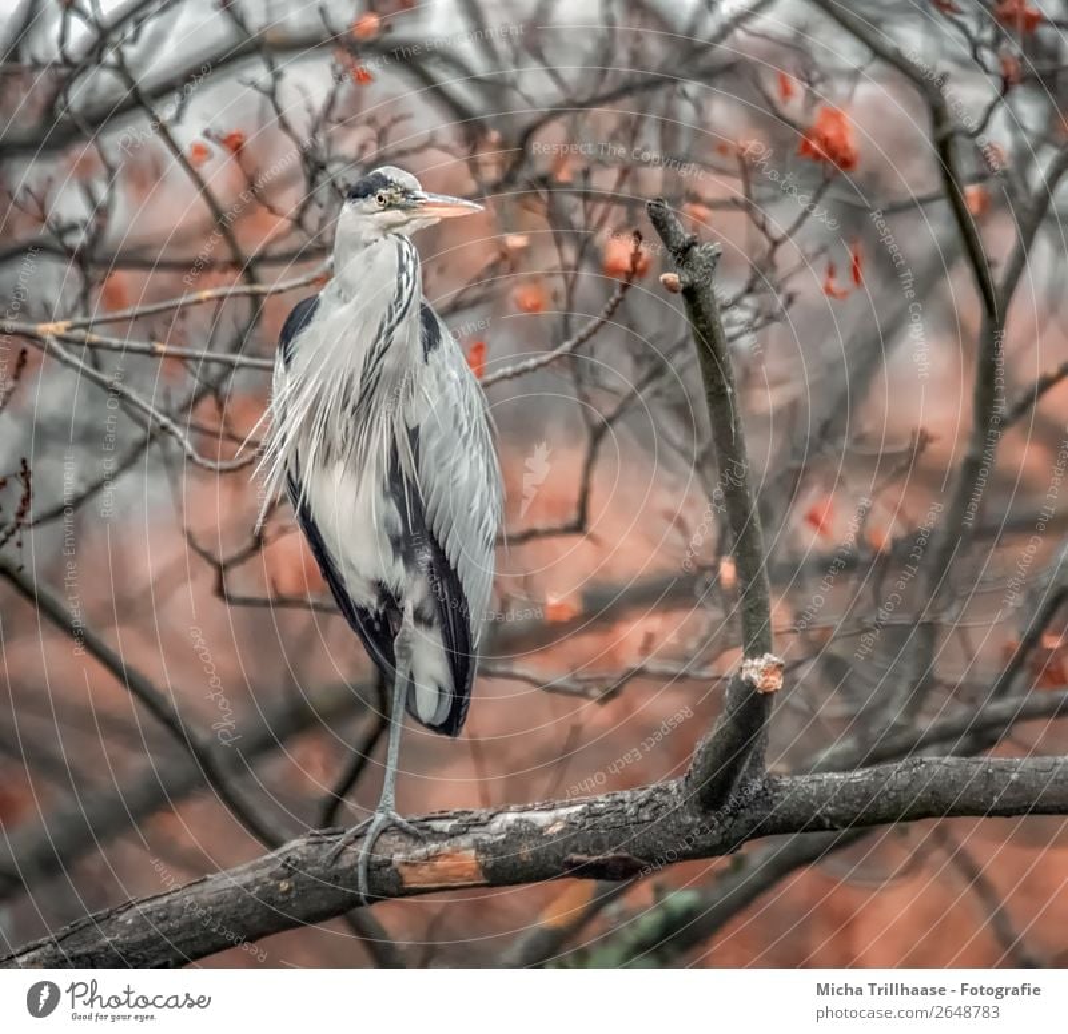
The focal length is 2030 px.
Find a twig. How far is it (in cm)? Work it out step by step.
Location: (745, 525)
Edges: (660, 199), (734, 787)
Size in pixels = √((734 - 660)² + (787 - 199)²) = 593 px
True size ≈ 56.8 cm
Depth = focal length · true size / size in pixels = 2030 · 56.8 / 593 = 194.4 cm
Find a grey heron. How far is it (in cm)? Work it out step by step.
Location: (389, 466)
Edges: (362, 178), (367, 894)
Size in pixels = √((367 - 362)² + (894 - 178)²) = 716 px
True size ≈ 82.8 cm
Depth = focal length · true size / size in pixels = 2030 · 82.8 / 716 = 234.8 cm
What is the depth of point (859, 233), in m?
2.345
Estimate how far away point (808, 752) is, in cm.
237.7
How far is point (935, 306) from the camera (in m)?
2.343
